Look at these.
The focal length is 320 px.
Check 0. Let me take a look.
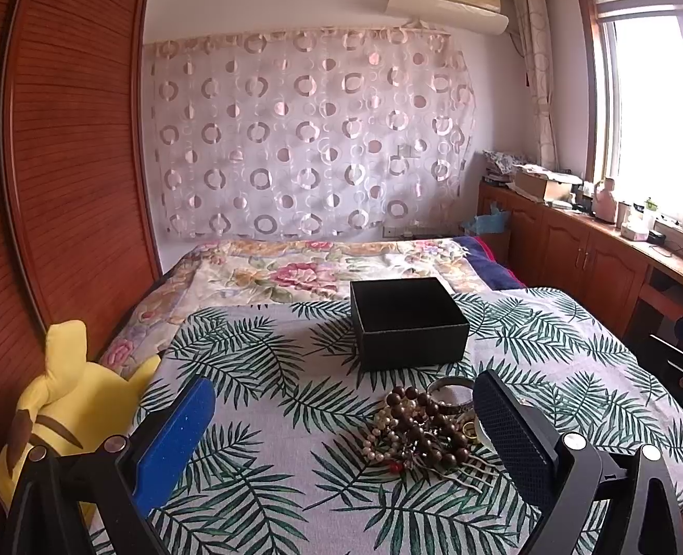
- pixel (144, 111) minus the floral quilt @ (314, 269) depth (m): 0.38
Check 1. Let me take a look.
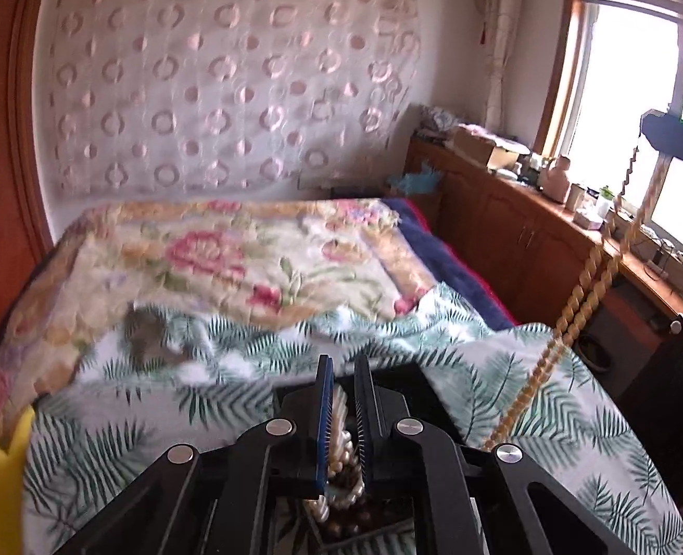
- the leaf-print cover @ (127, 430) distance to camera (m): 0.22
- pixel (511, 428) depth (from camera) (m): 0.27
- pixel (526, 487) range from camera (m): 0.05
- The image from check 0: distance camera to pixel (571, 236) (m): 1.36
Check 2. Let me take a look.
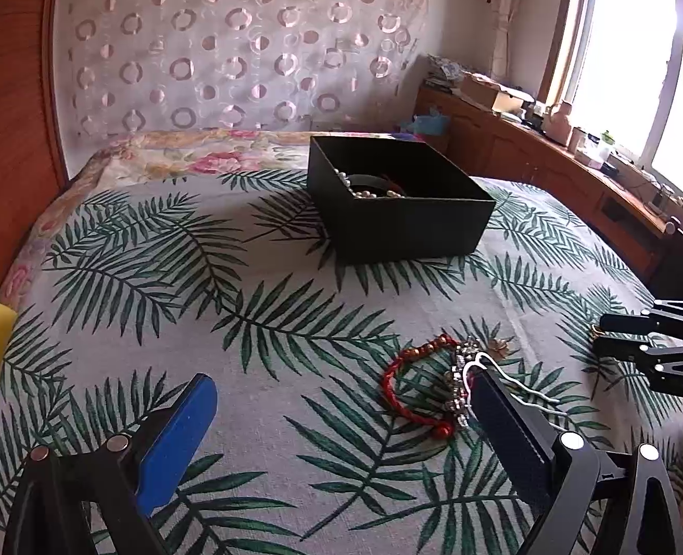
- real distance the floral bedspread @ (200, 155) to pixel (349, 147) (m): 0.99
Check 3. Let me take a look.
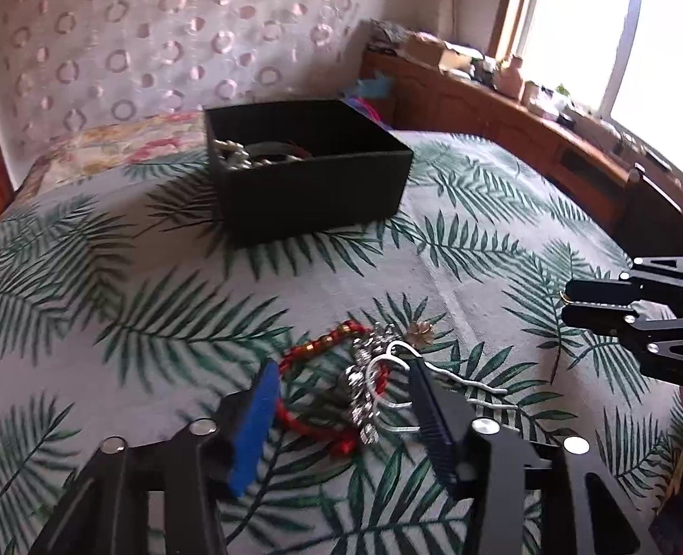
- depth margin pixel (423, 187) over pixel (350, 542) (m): 0.19
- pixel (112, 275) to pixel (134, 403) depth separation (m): 0.05
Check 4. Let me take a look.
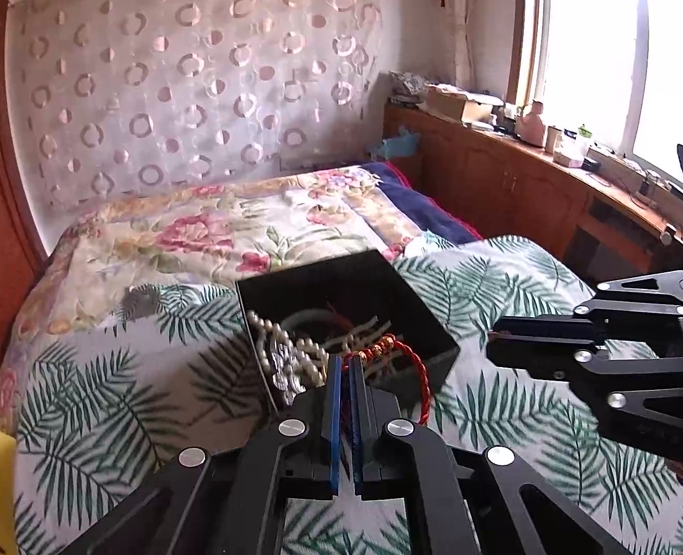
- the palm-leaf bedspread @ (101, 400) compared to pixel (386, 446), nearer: pixel (386, 446)
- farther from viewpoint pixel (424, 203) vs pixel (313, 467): pixel (424, 203)
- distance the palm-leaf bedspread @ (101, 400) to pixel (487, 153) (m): 1.69
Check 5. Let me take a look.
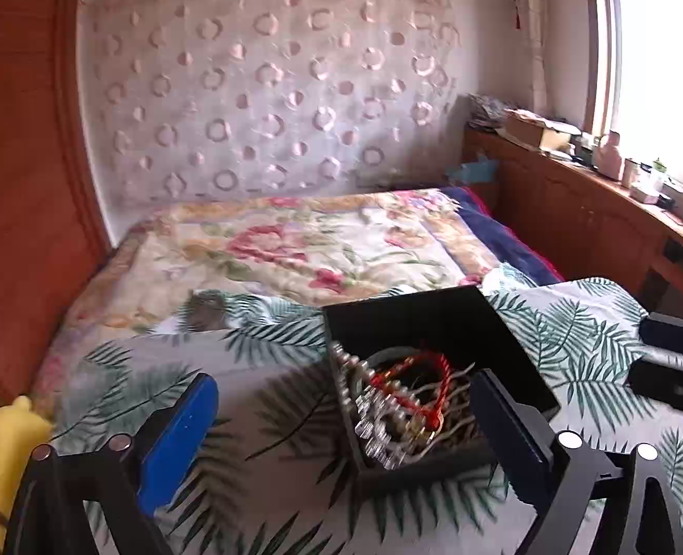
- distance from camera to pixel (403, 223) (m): 1.15
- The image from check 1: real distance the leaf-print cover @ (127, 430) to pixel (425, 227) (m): 1.32
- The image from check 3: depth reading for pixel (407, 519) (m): 0.10
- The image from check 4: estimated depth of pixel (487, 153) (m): 1.41
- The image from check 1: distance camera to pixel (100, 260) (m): 0.78
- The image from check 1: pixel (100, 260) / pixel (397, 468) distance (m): 1.05
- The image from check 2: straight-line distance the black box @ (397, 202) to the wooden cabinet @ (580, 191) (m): 1.38
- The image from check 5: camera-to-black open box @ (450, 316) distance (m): 0.25
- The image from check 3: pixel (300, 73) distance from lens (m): 1.79
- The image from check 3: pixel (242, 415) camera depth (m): 0.08
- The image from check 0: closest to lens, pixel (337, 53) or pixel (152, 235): pixel (152, 235)
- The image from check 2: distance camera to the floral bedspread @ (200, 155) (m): 1.06
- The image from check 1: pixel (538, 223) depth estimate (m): 1.26
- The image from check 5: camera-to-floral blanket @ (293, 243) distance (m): 1.03
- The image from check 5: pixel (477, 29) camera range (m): 1.54
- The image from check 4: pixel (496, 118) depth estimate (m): 1.54
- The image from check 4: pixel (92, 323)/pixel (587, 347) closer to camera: pixel (587, 347)
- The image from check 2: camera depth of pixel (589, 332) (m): 0.22
